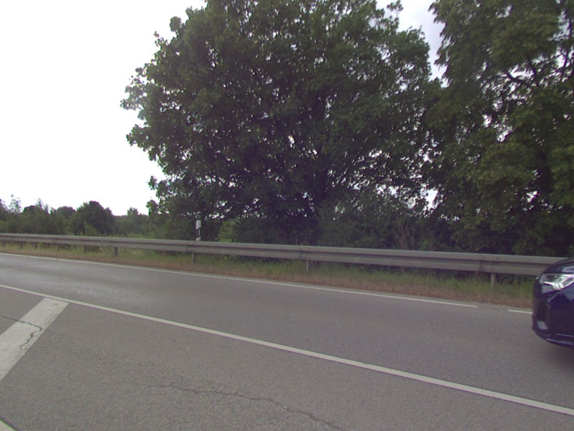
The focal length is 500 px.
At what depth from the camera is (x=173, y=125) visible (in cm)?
1538

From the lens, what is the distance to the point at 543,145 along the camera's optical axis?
12.1 m

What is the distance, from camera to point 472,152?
504 inches

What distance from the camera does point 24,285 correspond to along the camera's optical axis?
35.1 ft

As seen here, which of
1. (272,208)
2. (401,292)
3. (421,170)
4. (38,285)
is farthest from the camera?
(421,170)

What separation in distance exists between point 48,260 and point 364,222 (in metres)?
10.9

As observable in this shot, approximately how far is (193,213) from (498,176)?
1009 cm

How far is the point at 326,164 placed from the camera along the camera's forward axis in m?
14.8

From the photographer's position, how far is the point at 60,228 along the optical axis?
2904cm

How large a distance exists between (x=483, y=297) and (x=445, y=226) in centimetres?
663

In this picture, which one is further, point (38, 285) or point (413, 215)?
point (413, 215)

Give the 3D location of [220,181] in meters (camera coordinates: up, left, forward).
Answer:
(1.16, 2.32, 17.42)

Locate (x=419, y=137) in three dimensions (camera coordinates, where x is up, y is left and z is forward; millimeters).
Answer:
(2605, -4586, 17251)

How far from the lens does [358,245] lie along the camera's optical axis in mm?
12374

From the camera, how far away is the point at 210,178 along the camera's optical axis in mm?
16338

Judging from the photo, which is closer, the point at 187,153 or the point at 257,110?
the point at 257,110

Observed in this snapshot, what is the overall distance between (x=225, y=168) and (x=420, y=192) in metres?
7.01

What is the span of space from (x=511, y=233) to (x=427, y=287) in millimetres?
4570

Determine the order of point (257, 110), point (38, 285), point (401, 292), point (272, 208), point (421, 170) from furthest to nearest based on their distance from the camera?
point (421, 170) > point (272, 208) > point (257, 110) > point (38, 285) > point (401, 292)

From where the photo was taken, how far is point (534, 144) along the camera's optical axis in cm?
1213

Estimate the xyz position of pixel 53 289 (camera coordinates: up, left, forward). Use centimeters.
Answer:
(-145, 470, 992)

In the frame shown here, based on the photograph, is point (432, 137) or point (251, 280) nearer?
point (251, 280)

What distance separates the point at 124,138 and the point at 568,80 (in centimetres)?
1299
